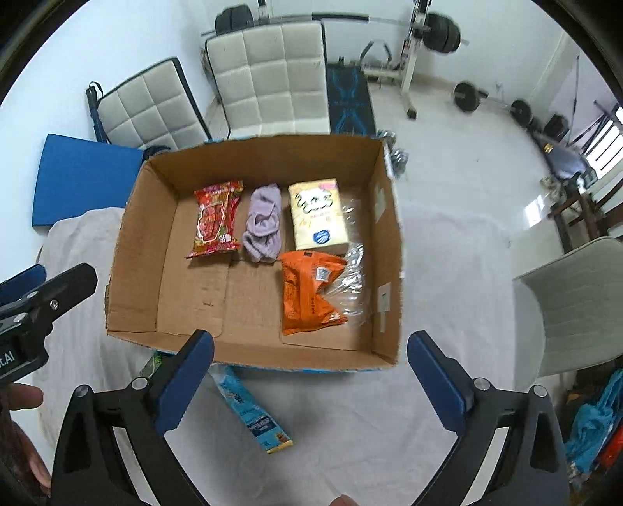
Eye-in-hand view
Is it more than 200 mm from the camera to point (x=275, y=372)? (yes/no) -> Yes
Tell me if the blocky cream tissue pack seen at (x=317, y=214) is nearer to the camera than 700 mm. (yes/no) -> Yes
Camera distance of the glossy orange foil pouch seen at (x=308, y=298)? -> 281 mm
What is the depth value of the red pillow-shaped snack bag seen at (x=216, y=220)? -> 333 mm
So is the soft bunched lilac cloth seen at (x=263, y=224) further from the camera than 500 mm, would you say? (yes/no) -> No
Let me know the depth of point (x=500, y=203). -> 1241 mm
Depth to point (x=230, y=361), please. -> 211 mm
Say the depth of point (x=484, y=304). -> 307 mm
